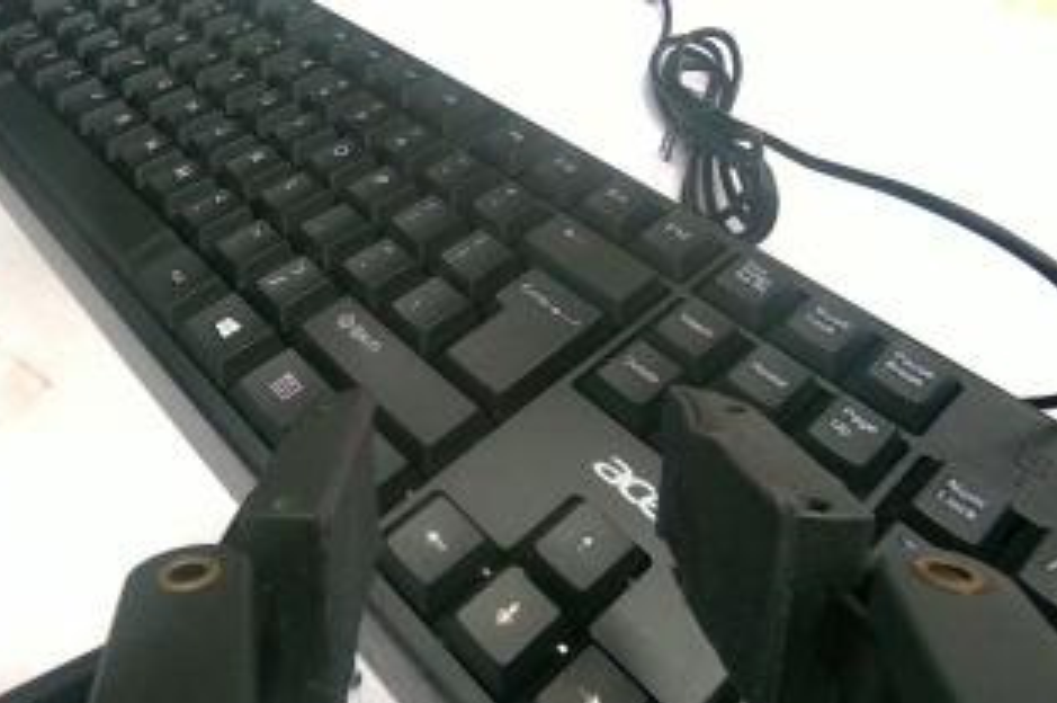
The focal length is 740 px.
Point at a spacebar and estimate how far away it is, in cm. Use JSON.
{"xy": [130, 234], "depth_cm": 19.0}
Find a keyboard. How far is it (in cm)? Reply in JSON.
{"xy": [339, 231], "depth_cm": 18.5}
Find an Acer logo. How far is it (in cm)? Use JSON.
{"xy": [616, 474], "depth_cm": 14.4}
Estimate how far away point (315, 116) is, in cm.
21.8
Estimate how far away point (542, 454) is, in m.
0.147
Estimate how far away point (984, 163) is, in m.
0.241
